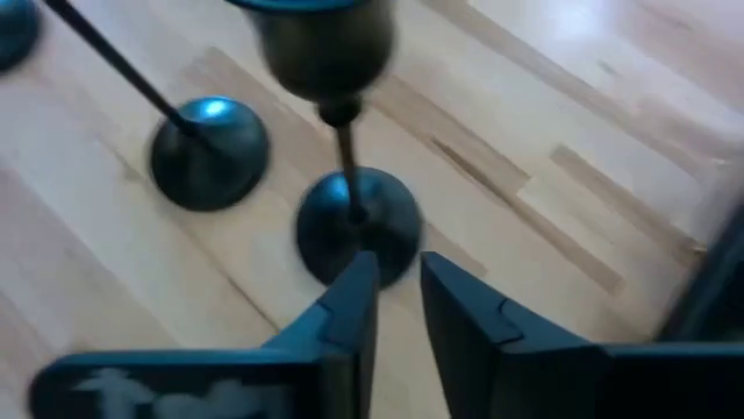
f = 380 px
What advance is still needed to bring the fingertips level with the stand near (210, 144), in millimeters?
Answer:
108 millimeters
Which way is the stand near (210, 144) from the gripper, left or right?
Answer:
Left
